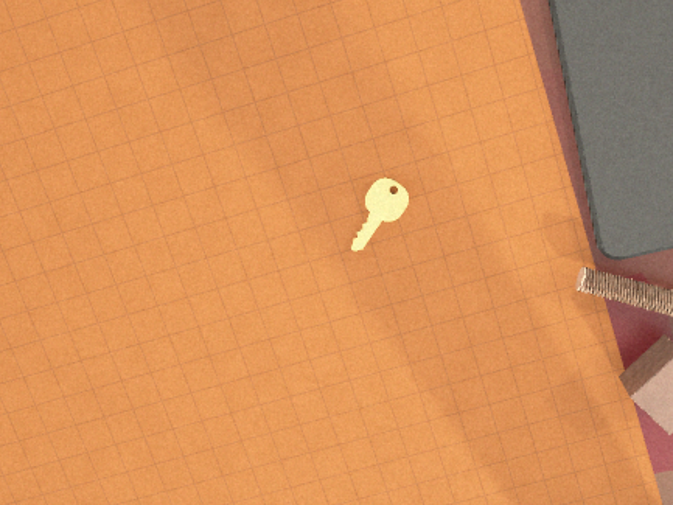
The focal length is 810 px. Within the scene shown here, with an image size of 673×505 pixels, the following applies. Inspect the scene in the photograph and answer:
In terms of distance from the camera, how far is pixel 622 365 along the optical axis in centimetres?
37.5

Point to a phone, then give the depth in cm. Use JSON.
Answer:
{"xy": [647, 86], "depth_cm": 33.8}

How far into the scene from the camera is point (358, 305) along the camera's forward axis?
1.268ft

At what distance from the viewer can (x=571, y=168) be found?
1.174ft

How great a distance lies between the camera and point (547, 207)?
14.31 inches

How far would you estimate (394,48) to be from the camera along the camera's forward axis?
0.358 m

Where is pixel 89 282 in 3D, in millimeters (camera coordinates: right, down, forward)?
(-117, 14, 402)

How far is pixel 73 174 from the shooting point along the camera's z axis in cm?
39.2

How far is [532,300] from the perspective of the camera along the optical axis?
0.374 metres

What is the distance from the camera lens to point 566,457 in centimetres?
38.9

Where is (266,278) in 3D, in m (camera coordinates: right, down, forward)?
(-0.033, 0.013, 0.390)

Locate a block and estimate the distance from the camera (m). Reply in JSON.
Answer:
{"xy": [667, 384], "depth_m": 0.347}

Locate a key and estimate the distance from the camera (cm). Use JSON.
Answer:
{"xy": [381, 208], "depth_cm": 37.1}

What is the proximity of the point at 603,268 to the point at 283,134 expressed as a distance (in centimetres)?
16.1
